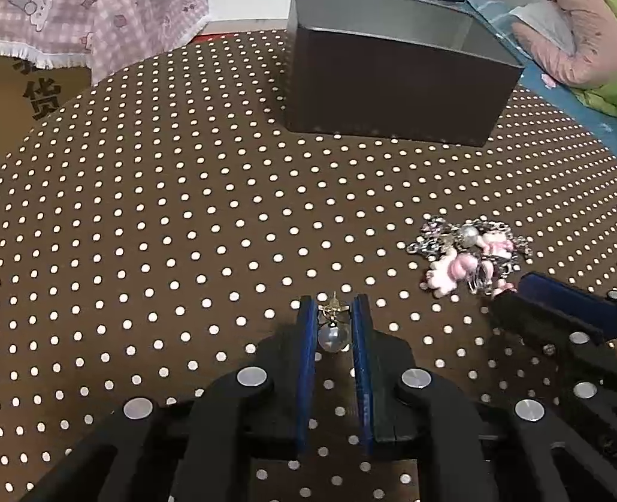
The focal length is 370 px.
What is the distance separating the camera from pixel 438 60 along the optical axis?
176 millimetres

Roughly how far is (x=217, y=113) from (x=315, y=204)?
0.093 m

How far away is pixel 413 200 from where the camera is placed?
0.643 ft

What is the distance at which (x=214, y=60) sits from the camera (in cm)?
25.4

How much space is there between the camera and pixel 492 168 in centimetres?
22.3

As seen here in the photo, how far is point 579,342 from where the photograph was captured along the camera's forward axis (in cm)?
10.4

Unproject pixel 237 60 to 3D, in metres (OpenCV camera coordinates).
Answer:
(-0.058, -0.146, 0.258)

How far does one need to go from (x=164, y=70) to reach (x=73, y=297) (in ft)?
0.606

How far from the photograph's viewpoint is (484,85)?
0.624ft

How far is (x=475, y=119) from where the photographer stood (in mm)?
213

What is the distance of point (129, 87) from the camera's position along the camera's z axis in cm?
22.3

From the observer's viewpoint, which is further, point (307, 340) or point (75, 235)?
point (75, 235)

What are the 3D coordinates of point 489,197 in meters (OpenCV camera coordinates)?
(0.110, -0.031, 0.205)

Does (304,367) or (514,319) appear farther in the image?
(514,319)

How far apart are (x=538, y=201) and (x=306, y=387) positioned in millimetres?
210

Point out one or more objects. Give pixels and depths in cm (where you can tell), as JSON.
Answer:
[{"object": "pearl earring", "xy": [333, 335], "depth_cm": 13.0}, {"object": "round table", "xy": [126, 232], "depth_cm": 16.1}, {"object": "cardboard box", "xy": [23, 93]}, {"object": "dark open box", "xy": [395, 88], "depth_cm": 19.1}]

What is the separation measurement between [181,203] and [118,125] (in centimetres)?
8.3

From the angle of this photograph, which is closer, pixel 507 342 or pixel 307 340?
pixel 307 340
